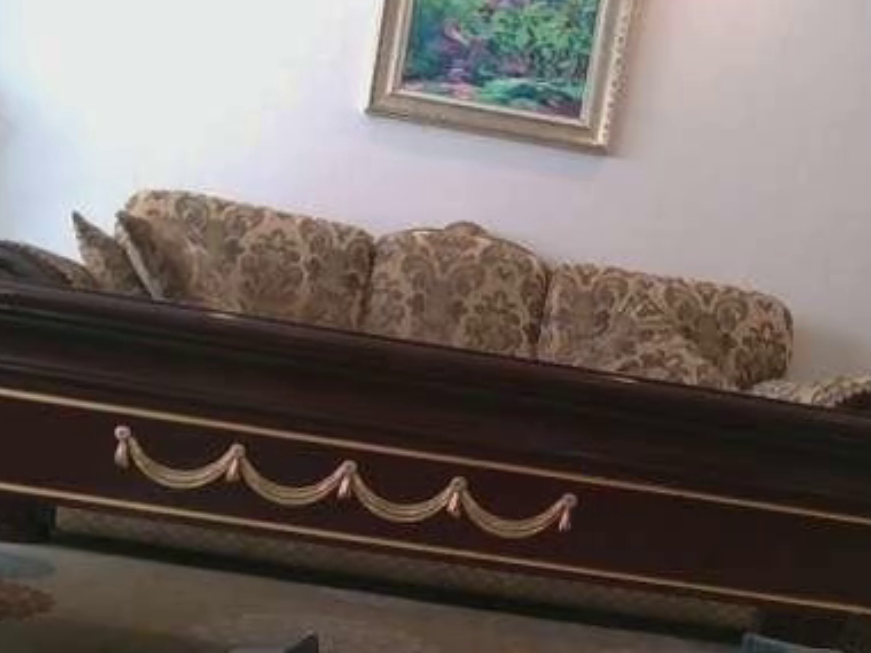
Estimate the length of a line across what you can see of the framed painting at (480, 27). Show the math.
True size ≈ 77.7 cm
Edges: (384, 11), (621, 52)
Size in the image = √((621 − 384)² + (52 − 11)²) = 241 px
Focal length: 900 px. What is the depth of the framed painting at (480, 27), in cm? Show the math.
Distance = focal length × true size ÷ size in the image = 900 × 77.7 ÷ 241 = 290.2 cm
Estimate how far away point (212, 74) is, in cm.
286.5
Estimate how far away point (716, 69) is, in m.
2.940
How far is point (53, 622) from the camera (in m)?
1.485
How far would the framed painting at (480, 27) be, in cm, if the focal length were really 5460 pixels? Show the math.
Distance = focal length × true size ÷ size in the image = 5460 × 77.7 ÷ 241 = 1760.3 cm
